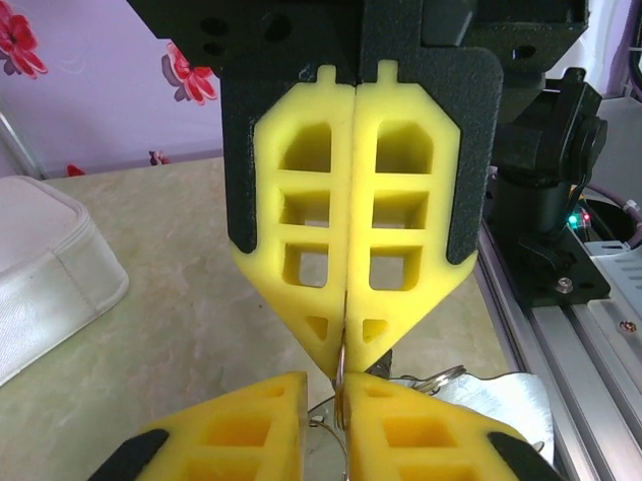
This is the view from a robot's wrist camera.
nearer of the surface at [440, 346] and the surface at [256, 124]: The surface at [256, 124].
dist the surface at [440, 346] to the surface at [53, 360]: 34.1 cm.
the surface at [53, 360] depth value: 35.9 cm.
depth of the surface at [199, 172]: 63.0 cm.
